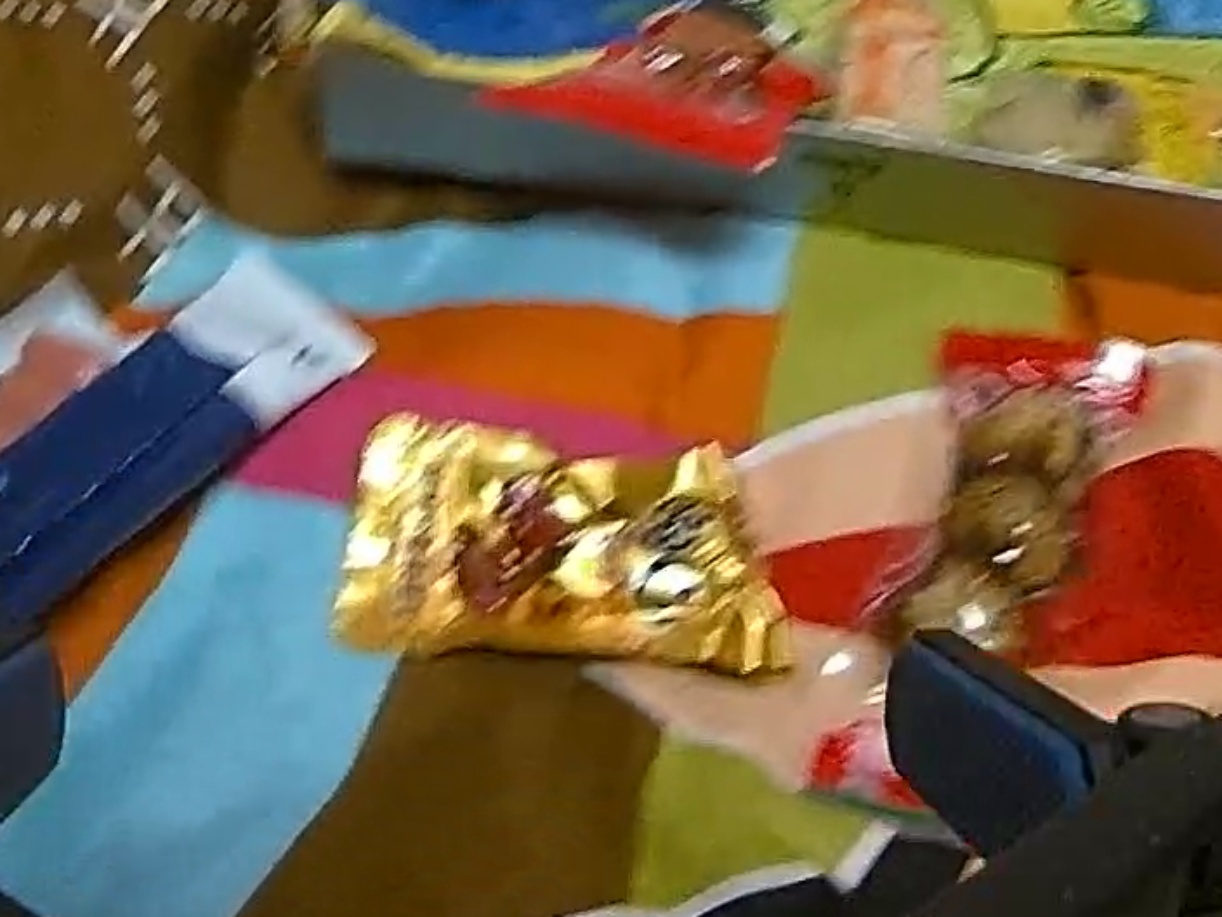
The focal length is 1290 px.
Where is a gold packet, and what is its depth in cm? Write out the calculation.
Position in the image: (488, 537)
Endpoints: (352, 530), (757, 559)
Apparent span = √((757 − 352)² + (559 − 530)²) = 406 px
Real span ≈ 9.7 cm
Distance = focal length × real span / apparent span = 1290 × 9.7 / 406 = 30.8 cm
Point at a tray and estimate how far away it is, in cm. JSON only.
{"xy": [393, 115], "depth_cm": 40.1}
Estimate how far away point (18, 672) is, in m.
0.11
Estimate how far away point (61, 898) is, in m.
0.21
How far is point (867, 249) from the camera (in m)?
0.36
